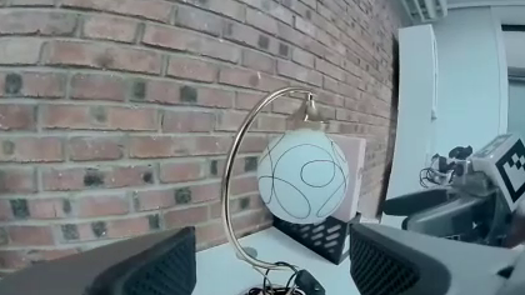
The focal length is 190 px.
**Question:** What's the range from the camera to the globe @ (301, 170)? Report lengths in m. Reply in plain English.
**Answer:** Looking through the camera, the globe @ (301, 170) is about 0.212 meters away.

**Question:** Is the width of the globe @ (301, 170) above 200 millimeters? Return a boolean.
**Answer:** false

